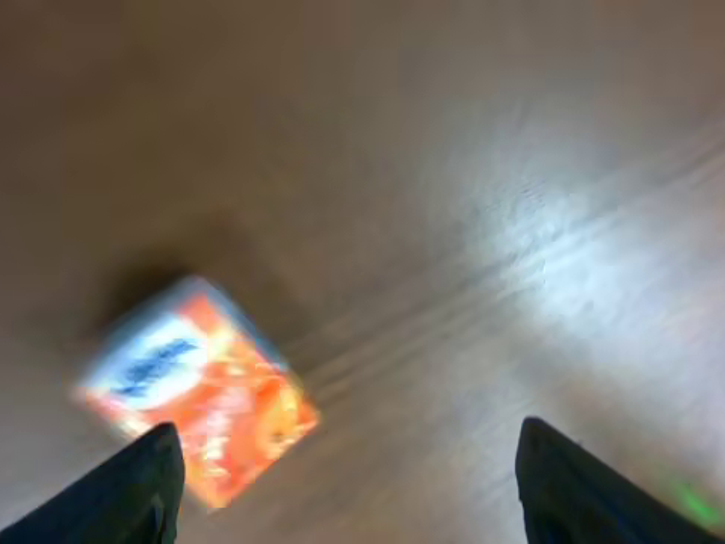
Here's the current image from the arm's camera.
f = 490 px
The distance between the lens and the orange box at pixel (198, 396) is 176 mm.
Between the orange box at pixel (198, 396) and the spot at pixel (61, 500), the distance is 115 mm.
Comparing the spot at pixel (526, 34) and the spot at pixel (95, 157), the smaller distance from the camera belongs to the spot at pixel (95, 157).
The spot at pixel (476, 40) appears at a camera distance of 204 mm.
